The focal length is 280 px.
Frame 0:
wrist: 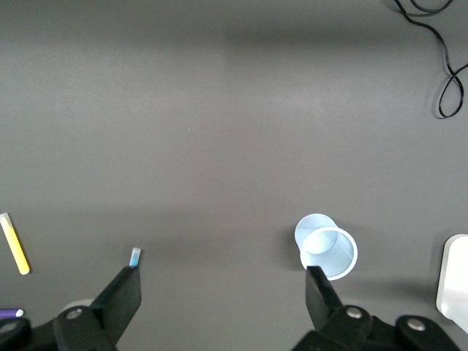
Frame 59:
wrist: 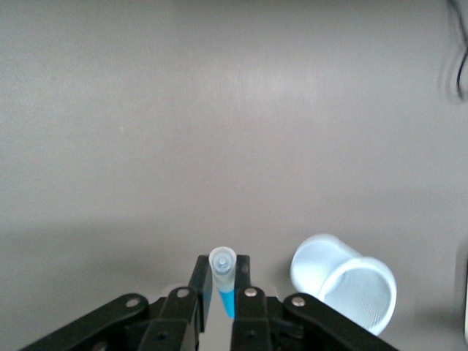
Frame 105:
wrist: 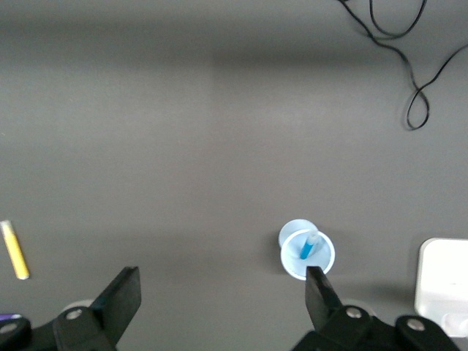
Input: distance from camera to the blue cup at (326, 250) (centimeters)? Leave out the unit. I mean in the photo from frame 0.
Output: 54.0
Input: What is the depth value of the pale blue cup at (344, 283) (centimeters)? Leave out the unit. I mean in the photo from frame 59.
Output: 38.7
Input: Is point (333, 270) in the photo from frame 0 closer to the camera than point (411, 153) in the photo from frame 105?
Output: Yes.
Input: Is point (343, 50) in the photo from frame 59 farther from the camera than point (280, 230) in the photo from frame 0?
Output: No.
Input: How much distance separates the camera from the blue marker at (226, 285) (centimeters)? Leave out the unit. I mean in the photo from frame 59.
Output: 15.3
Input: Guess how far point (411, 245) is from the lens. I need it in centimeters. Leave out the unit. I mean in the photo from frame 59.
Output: 41.2
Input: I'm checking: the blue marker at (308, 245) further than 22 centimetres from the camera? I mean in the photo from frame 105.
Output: Yes.
